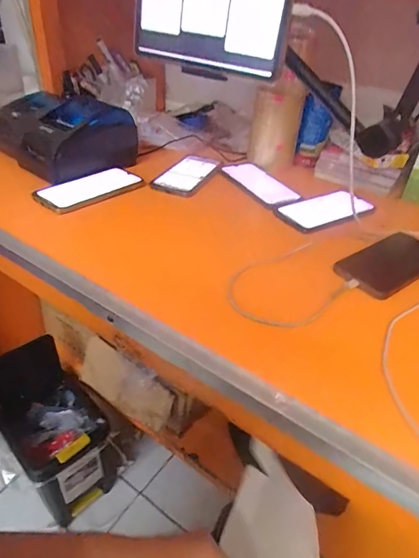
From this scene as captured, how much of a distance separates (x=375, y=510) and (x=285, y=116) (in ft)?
2.62

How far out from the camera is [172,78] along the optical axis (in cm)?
107.1

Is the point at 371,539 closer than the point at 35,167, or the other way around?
the point at 35,167

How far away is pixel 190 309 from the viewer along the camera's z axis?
105.5 centimetres

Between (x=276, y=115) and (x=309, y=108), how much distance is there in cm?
7.6

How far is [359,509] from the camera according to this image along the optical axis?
0.78 metres

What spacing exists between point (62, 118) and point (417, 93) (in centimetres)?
55.5

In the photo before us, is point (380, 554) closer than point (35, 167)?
No

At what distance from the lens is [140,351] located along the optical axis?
0.40m

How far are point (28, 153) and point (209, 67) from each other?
32.8 centimetres

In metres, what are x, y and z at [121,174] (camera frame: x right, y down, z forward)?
(-0.162, -0.193, 0.700)

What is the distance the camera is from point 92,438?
0.85m

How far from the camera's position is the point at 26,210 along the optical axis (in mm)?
910

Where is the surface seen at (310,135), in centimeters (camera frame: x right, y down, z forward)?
(20.8, -29.6, 78.6)

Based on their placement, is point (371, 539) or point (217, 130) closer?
point (371, 539)

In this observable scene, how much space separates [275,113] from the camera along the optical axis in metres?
0.71

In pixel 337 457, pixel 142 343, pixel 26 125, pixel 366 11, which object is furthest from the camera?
pixel 26 125

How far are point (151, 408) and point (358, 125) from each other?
2.134 feet

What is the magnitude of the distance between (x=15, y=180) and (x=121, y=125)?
306 millimetres

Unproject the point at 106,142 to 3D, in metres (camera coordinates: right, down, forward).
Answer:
(-0.179, -0.237, 0.661)

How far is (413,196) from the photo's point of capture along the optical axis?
70.3 cm

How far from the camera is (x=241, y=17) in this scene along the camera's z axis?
527mm

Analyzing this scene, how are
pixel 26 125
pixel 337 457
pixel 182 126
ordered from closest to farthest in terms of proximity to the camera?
pixel 337 457 → pixel 26 125 → pixel 182 126
